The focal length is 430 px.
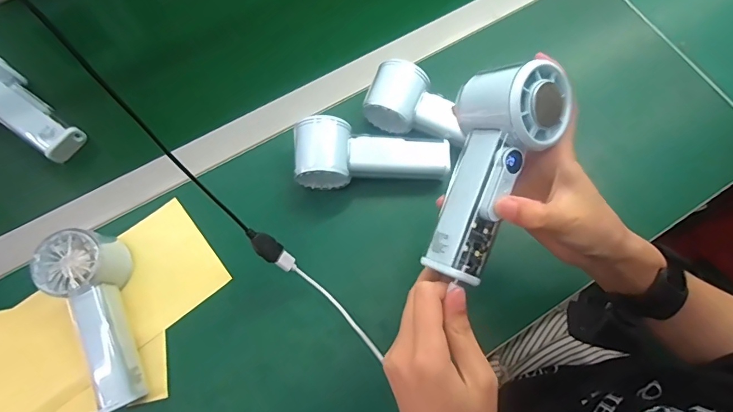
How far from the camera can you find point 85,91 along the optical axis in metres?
0.671

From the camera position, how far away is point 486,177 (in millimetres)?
280

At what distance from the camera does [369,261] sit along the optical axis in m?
0.422

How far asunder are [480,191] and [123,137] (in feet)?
2.150

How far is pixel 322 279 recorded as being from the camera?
16.23 inches

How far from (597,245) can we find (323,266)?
0.234 metres

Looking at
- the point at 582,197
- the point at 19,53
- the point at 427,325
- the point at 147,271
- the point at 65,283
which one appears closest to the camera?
the point at 427,325

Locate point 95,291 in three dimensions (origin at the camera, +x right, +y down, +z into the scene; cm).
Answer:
(-22.7, 7.1, 37.6)

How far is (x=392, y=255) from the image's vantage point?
424 millimetres

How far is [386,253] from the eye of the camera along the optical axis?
1.392 ft

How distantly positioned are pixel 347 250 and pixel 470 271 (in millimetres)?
164

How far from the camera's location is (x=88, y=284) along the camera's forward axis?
1.218 ft

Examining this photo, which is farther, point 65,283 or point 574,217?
point 65,283

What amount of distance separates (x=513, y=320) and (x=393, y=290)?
0.126m

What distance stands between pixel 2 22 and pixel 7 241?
34.3 centimetres

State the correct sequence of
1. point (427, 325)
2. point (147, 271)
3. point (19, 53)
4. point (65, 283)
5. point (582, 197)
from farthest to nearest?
point (19, 53) > point (147, 271) > point (65, 283) > point (582, 197) > point (427, 325)

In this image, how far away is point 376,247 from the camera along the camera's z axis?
42.6 cm

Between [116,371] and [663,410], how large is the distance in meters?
0.425

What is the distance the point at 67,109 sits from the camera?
2.190ft

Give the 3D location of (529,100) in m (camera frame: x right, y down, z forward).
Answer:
(0.103, -0.066, 0.268)

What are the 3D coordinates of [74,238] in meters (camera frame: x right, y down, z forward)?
(-0.248, 0.027, 0.378)

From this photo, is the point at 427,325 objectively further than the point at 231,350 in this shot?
No

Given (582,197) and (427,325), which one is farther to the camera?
(582,197)
